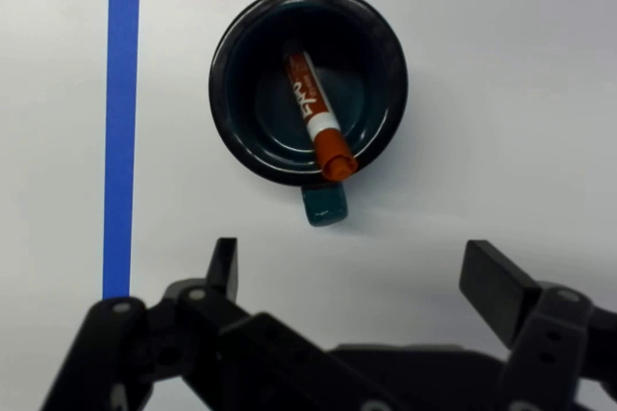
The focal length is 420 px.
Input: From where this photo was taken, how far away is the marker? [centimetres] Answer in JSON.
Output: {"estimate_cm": 20.9}
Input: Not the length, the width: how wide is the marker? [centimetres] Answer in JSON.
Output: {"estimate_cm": 1.7}
